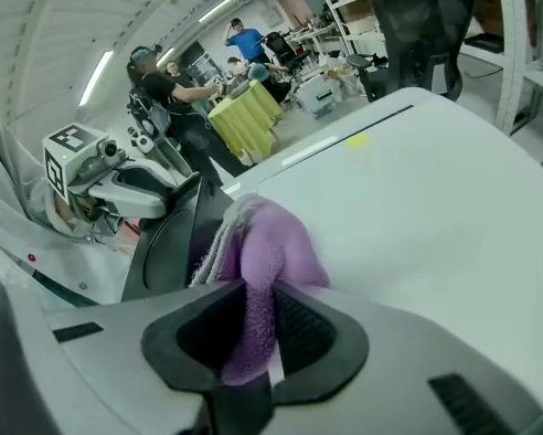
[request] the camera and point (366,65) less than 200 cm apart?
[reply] yes
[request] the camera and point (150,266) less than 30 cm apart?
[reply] yes
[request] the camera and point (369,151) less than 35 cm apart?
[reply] yes
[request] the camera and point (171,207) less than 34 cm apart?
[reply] yes
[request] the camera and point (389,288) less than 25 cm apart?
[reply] yes
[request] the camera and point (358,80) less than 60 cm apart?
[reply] no
